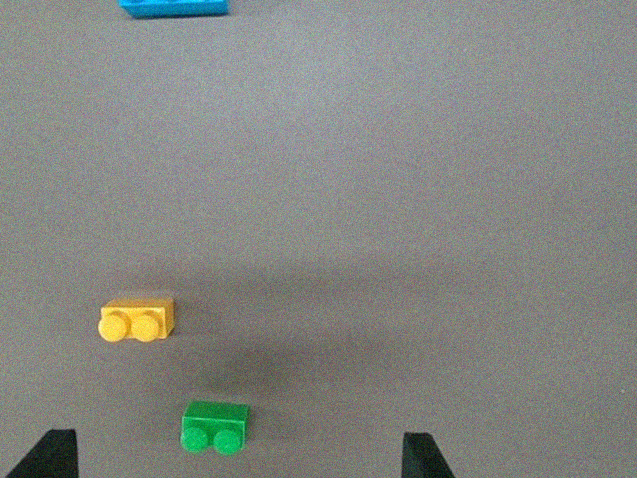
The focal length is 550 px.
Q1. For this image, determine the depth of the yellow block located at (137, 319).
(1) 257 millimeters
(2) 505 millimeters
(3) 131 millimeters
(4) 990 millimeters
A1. (2) 505 millimeters

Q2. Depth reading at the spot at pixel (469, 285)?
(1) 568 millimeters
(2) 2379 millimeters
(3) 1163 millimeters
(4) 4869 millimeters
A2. (1) 568 millimeters

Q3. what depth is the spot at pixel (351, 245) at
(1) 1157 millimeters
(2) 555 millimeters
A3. (2) 555 millimeters

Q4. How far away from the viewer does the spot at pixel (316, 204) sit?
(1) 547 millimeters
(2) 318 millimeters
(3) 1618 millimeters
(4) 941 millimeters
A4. (1) 547 millimeters

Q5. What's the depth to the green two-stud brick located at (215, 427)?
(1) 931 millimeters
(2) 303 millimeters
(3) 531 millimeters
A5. (3) 531 millimeters

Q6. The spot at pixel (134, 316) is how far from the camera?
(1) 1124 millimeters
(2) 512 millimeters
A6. (2) 512 millimeters

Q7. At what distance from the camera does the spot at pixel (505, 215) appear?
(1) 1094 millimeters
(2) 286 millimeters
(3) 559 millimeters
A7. (3) 559 millimeters

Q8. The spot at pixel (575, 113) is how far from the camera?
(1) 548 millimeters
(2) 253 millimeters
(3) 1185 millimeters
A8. (1) 548 millimeters

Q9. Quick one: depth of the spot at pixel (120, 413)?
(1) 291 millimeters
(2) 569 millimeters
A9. (2) 569 millimeters

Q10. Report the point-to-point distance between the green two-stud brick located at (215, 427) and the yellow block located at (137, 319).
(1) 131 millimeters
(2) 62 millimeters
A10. (1) 131 millimeters

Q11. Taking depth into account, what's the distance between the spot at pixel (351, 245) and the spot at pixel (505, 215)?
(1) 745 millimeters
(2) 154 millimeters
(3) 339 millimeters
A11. (2) 154 millimeters

